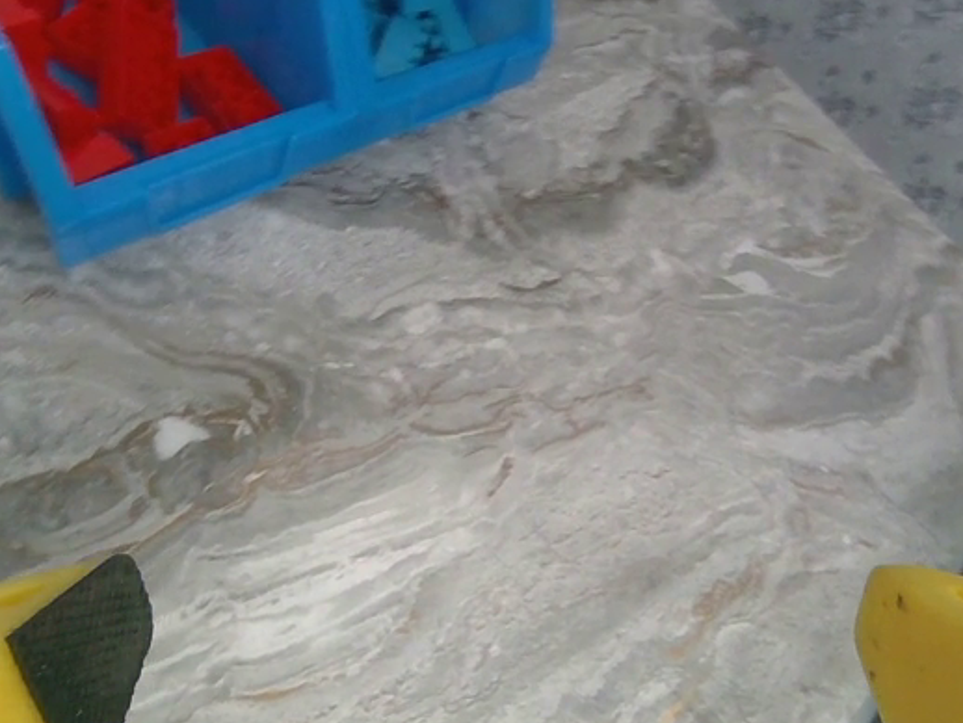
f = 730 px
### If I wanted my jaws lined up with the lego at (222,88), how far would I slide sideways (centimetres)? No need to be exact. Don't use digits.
fourteen centimetres left

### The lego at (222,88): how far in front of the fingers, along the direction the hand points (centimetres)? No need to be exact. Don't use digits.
thirty-three centimetres

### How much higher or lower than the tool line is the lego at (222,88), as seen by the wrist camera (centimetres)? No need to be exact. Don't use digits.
two centimetres up

